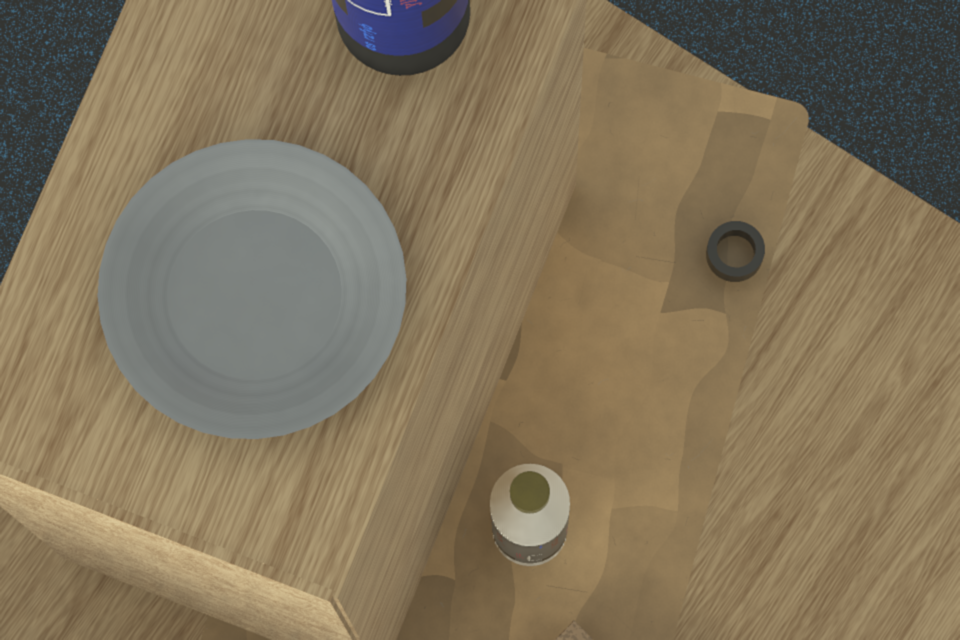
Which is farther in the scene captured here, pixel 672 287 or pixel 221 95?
pixel 672 287

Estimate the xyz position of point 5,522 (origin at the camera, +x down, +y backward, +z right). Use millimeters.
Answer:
(165, -2138, -386)

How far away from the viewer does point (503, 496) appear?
1.99 metres

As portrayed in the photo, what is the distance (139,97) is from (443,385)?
279 mm

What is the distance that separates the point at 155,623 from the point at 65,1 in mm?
1033

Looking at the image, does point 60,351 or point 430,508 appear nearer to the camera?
point 60,351

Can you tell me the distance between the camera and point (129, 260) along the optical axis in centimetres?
166.1

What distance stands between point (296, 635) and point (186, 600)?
125mm

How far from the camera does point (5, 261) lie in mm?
2865

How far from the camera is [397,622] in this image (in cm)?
206.4

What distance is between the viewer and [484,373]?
6.617 ft

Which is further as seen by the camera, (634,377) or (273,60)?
(634,377)

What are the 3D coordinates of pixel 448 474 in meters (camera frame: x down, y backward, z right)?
(0.119, -2.030, -0.024)

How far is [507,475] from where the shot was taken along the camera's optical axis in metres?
2.00

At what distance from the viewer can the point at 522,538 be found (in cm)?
199.5

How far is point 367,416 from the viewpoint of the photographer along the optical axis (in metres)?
1.65

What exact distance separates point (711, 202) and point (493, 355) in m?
0.27
